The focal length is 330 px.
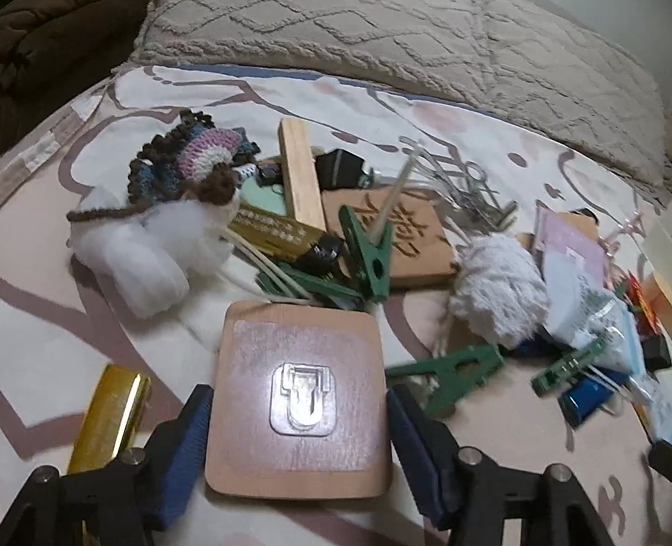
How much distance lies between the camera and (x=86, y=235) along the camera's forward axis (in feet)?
0.364

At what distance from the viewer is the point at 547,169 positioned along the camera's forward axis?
324 mm

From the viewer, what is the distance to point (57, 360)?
0.308 feet

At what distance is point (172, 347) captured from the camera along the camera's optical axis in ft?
0.388

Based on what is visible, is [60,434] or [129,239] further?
[129,239]

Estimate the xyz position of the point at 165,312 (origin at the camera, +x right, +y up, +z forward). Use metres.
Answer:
(-0.073, -0.016, 0.127)

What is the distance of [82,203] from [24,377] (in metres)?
0.082

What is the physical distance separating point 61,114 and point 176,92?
19.9cm

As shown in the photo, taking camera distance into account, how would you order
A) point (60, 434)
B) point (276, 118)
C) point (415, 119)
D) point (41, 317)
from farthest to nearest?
point (415, 119) → point (276, 118) → point (41, 317) → point (60, 434)

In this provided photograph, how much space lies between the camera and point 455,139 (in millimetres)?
324

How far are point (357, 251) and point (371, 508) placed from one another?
0.113 meters

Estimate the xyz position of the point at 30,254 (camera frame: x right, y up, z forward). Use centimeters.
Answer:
(-16.5, 1.6, 12.2)

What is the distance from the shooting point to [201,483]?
3.41 inches

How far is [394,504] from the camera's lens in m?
0.098

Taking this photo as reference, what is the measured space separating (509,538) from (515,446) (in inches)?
1.72

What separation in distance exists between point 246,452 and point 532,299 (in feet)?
0.423

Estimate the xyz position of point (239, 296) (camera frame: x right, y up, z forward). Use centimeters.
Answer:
(-4.4, -1.0, 14.5)

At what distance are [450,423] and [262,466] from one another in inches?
3.24

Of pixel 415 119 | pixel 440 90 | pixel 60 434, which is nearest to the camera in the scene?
pixel 60 434

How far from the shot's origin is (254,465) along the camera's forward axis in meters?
0.087

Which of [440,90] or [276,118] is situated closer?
[276,118]

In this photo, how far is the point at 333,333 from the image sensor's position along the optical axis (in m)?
0.123

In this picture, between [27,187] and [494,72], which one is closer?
[27,187]
